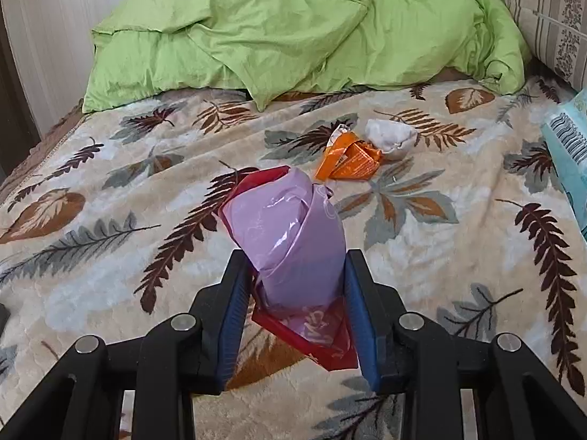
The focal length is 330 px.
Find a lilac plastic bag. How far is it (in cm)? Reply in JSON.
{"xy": [286, 224], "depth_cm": 10.2}
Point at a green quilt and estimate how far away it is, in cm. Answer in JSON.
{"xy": [315, 14], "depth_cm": 63.7}
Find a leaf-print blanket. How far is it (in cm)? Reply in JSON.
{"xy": [107, 241], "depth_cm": 32.6}
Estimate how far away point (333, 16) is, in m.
0.640
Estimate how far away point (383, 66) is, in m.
0.664
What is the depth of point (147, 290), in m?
0.268
